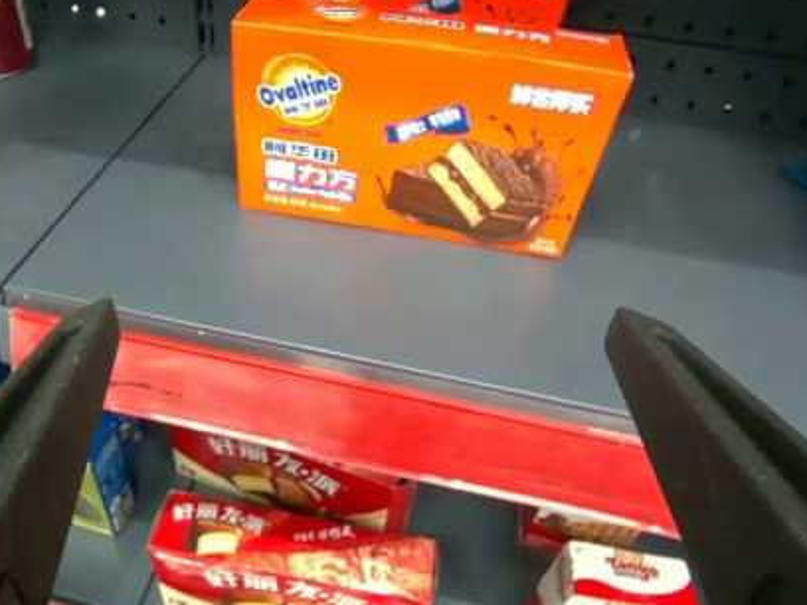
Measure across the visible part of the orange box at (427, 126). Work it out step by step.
True size ≈ 17.9 cm
Opposite edges: (234, 103), (605, 148)
Size in the image = √((605 - 234)² + (148 - 103)²) = 374 px
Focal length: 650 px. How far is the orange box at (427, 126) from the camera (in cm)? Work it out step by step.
Distance from the camera = focal length · true size / size in the image = 650 · 17.9 / 374 = 31.1 cm
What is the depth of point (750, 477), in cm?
8.3
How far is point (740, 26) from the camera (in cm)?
43.0
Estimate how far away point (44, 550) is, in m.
0.090
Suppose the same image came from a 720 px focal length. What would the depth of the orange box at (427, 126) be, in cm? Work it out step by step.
Distance from the camera = focal length · true size / size in the image = 720 · 17.9 / 374 = 34.5 cm
